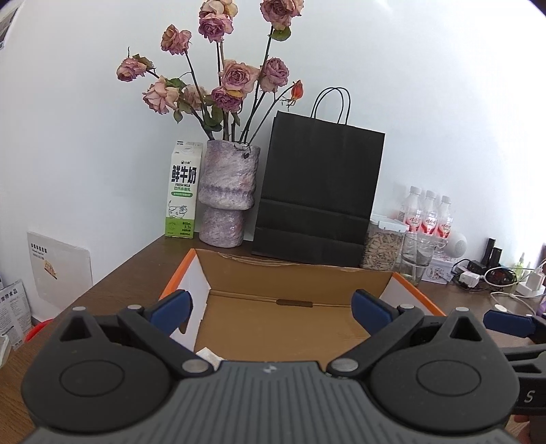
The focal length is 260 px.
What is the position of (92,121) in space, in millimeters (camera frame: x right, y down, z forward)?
(-577, -345, 622)

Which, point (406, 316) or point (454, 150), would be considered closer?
point (406, 316)

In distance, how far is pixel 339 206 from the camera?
21.82 inches

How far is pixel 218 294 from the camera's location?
0.38 m

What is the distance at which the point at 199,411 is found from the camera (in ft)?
0.14

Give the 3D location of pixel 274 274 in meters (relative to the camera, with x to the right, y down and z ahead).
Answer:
(0.005, 0.068, 0.377)

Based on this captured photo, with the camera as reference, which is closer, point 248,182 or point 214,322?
point 214,322

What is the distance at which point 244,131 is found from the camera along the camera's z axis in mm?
516

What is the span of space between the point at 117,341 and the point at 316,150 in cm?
53.2

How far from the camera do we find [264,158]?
626 mm

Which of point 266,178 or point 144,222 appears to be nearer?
point 266,178

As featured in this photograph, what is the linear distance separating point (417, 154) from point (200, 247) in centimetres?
63.6

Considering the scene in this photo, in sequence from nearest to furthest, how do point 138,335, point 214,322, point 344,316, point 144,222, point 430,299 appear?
point 138,335, point 214,322, point 344,316, point 430,299, point 144,222

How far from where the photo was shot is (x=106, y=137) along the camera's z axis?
2.087ft

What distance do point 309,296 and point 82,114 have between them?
2.873 feet

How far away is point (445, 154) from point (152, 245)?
2.746 ft

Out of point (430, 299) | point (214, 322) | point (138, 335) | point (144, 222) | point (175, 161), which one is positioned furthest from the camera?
point (144, 222)

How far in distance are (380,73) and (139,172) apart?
747mm

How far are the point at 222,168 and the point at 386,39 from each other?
2.025 feet

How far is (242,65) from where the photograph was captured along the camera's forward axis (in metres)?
0.40

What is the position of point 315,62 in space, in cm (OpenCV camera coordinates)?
(11.9, -44.5, 57.4)

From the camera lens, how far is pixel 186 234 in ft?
1.98

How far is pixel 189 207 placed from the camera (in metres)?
0.59
